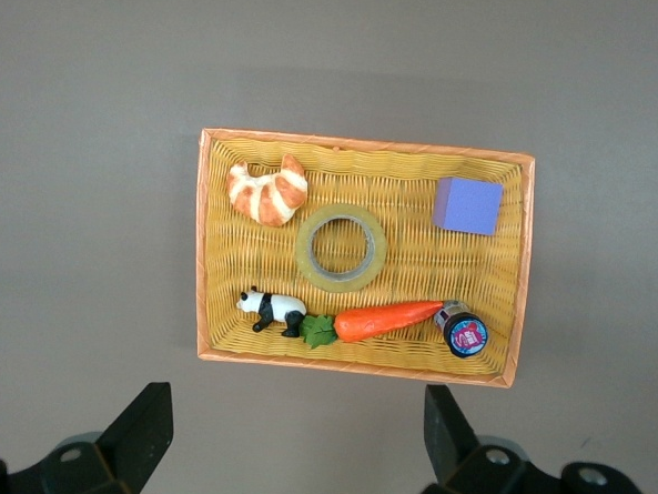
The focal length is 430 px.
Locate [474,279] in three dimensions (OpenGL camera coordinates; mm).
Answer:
(193, -43, -573)

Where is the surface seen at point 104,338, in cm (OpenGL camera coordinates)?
(-31.7, -12.9, -60.1)

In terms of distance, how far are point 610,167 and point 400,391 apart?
16.10 inches

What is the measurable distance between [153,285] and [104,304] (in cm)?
7.6

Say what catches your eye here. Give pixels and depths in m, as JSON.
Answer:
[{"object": "orange-yellow tray", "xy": [411, 268], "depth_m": 0.577}, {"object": "tape", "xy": [305, 249], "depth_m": 0.530}]

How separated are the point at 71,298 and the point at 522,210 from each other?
60.7 centimetres

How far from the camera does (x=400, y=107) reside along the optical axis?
0.559m

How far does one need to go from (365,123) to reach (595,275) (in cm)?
36.8

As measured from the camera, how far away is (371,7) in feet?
1.789

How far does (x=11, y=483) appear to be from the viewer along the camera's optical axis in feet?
0.328

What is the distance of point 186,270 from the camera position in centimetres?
58.8

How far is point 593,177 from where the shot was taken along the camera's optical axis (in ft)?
1.842

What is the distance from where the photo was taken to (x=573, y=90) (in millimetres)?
550

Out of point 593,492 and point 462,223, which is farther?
point 462,223

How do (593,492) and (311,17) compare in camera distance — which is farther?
(311,17)

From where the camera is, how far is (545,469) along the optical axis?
607 millimetres

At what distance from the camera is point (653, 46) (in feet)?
1.777
